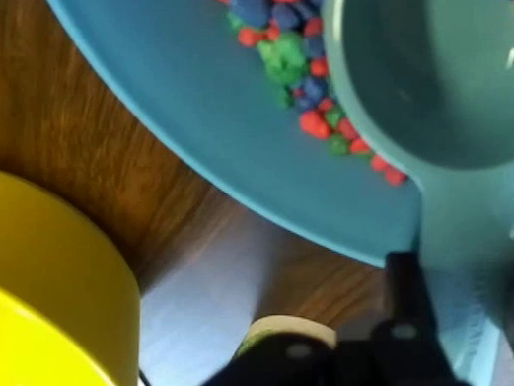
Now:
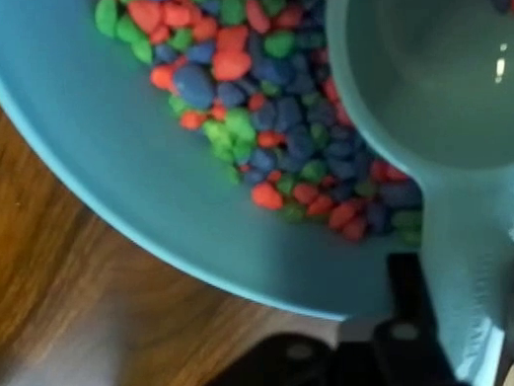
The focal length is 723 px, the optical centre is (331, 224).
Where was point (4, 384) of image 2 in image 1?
[165, 272]
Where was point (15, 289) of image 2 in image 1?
[176, 192]
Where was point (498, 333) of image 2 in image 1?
moved
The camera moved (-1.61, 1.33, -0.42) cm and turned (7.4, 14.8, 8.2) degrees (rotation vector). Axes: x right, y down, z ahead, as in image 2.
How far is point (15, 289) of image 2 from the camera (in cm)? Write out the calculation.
In image 1: (176, 192)
Lens distortion: small
With the camera's turn undone = (176, 192) rotated by (-7.4, -14.8, -8.2) degrees = (-33, 326)
Disparity in x = -33 − 15 = -48 px
Pixels from centre = -33 − 331 = -364 px
Depth = (focal length × move right − pixels from centre × move ahead) / disparity = (723 × (-1.61) − (-364) × (-0.42)) / (-48) = (-1164.03 − 152.88) / (-48) = -1316.91 / (-48) = 27.4 cm
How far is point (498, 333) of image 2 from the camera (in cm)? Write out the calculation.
In image 1: it moved, so can't triangulate
Estimated depth ≈ 17.1 cm
